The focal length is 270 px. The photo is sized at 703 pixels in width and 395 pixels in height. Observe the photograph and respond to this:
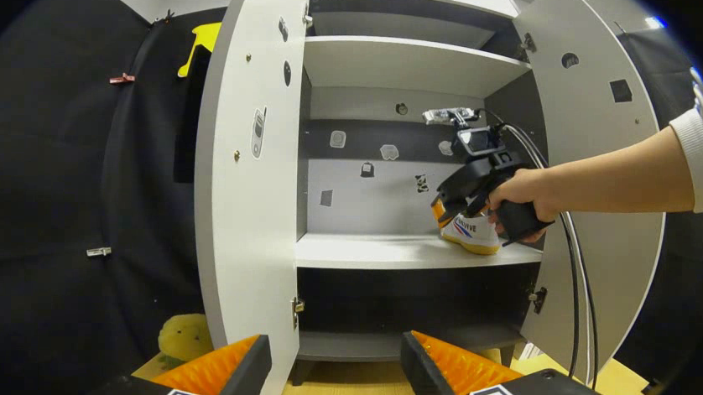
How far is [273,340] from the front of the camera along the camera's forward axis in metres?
0.27

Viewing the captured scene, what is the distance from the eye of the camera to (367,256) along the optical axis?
430 millimetres

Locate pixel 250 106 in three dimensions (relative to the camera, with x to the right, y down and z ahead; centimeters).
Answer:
(-8.8, -9.2, 21.3)

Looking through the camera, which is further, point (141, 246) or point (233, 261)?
point (141, 246)

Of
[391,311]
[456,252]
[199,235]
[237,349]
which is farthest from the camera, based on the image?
[391,311]

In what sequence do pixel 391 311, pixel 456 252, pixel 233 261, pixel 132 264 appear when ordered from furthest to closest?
1. pixel 132 264
2. pixel 391 311
3. pixel 456 252
4. pixel 233 261

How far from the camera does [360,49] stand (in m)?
0.47

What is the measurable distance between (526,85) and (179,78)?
105.9cm

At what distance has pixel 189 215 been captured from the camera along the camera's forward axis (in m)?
0.75

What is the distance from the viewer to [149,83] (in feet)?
2.28

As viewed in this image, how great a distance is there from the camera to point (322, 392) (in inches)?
15.61

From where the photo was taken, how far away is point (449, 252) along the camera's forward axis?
1.507ft

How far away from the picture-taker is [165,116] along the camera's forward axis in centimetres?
72.5

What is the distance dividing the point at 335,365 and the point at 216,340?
0.47 metres

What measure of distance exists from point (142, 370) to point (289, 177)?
60.0 cm

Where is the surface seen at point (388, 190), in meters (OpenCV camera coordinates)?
(0.096, -0.020, 0.684)

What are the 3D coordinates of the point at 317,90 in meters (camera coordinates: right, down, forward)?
(-0.086, -0.328, 0.664)

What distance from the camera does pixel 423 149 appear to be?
2.231ft

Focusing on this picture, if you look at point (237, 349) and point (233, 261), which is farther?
point (233, 261)

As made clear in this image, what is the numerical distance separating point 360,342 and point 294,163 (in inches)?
14.99

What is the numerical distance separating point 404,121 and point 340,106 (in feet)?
0.57

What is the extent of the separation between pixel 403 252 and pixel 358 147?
33.9cm

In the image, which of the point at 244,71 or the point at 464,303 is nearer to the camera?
the point at 244,71
